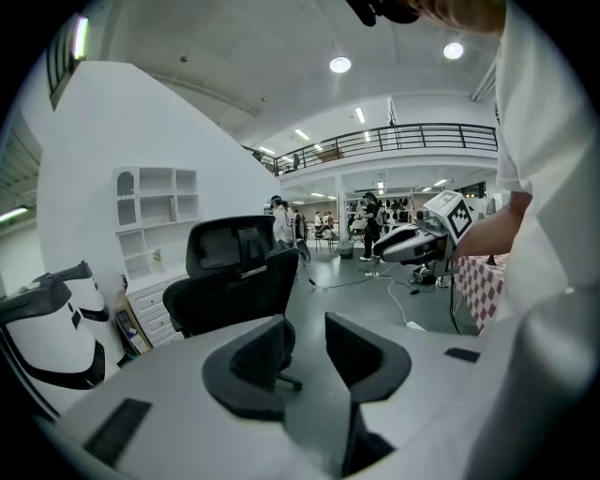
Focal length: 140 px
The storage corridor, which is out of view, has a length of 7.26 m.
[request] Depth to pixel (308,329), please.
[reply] Roughly 4.3 feet
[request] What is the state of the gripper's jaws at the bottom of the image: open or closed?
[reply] Open
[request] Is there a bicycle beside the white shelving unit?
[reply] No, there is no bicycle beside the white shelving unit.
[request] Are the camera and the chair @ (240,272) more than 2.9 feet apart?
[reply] No
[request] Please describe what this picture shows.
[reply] A wide-angle view from a gripper shows a large white indoor space with a black office chair, white shelving with drawers, a person holding a device with a black-and-white marker, and several people in the background beneath a railed upper level.
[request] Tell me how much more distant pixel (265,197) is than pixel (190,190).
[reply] Roughly 4.0 feet
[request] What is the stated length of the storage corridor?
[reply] 7.26 m
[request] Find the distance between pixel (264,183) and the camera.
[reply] Roughly 9.0 feet
